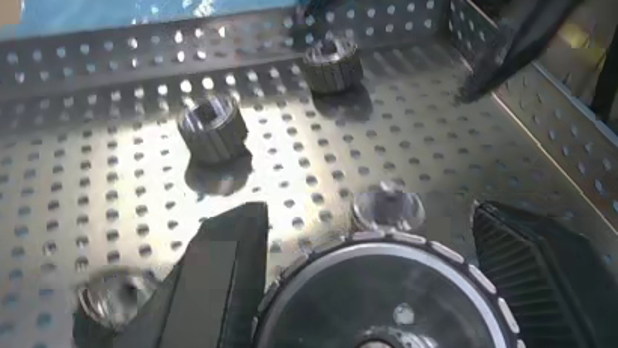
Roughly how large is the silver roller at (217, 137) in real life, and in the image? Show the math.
Actual size ≈ 3.8 cm
Edges: (199, 100), (229, 160)
Apparent size = √((229 - 199)² + (160 - 100)²) = 67 px
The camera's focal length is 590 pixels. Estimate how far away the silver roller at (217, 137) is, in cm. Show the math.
Distance from the camera = focal length × actual size / apparent size = 590 × 3.8 / 67 = 33.5 cm
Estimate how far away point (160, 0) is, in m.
0.47
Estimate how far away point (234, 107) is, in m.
0.32
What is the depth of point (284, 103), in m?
0.37
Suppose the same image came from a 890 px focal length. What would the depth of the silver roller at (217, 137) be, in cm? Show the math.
Distance from the camera = focal length × actual size / apparent size = 890 × 3.8 / 67 = 50.5 cm
